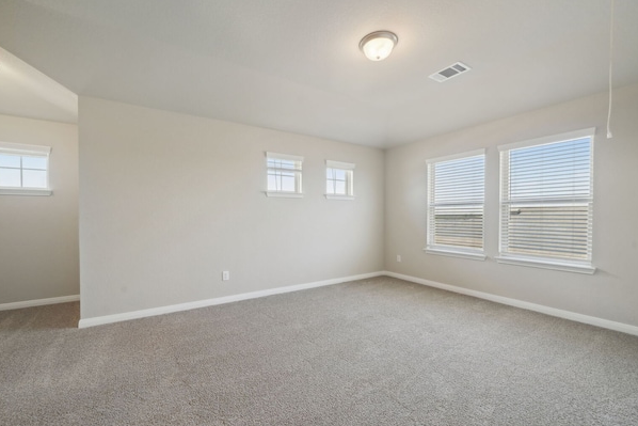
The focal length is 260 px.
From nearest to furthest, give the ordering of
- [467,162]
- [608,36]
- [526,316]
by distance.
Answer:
1. [608,36]
2. [526,316]
3. [467,162]

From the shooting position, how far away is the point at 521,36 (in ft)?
7.53

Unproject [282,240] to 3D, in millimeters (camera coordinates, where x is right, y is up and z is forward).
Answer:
(-612, -460, 4282)

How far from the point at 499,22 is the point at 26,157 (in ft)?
19.0

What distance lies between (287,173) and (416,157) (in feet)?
8.04

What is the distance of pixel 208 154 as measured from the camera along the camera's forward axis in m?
3.67

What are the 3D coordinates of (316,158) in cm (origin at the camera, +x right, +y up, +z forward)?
(-6, 95, 467)

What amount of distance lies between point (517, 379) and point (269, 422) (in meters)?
1.88

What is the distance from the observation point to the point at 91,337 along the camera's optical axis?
2627mm

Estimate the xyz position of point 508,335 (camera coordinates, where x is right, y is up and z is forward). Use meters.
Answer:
(1.96, -1.28, 2.78)

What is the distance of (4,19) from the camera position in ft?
6.35

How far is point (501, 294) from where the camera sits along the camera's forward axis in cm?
384

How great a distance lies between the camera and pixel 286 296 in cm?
407

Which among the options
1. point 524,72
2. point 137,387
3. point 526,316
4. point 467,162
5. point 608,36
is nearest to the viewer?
point 137,387

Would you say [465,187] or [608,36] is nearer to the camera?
[608,36]

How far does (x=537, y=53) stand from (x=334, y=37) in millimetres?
1895

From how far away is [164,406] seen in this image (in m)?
1.69

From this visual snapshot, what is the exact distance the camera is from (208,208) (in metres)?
3.66

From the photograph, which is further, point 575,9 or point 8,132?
point 8,132

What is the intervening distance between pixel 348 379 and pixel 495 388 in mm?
1059

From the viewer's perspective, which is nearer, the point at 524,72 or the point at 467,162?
the point at 524,72

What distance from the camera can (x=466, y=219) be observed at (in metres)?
4.34

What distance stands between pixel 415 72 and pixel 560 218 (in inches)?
103
